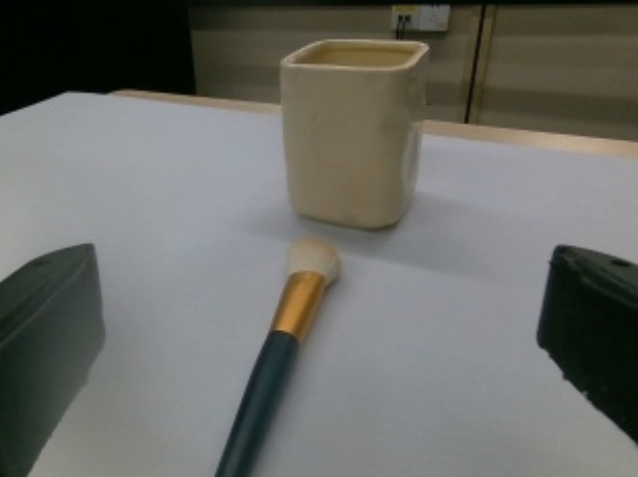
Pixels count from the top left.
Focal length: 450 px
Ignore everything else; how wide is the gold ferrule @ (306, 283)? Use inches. about 0.8 inches
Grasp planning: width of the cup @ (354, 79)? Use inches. about 3.4 inches
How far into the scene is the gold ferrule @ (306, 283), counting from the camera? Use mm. about 239 millimetres
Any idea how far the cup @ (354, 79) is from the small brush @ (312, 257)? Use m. about 0.102 metres
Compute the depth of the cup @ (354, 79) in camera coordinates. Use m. about 0.250 metres
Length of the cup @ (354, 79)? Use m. about 0.131 metres
